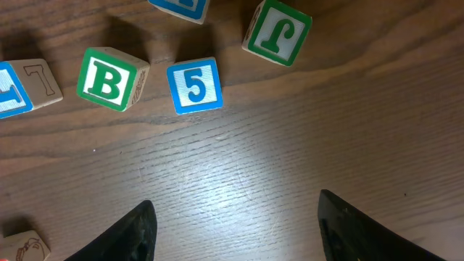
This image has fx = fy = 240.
**Question:** Would the gripper have to move left or right to meet the blue-topped block located at (193,82)?
**Answer:** left

**Question:** In the gripper's frame, where vertically is the blue-topped block located at (193,82) compared with the gripper's line of pointing? A rough figure will do.
**Answer:** up 4 centimeters

**Question:** How far to go forward till I'm level with the blue-topped block located at (193,82)? A rough figure will do.
**Answer:** about 7 centimeters

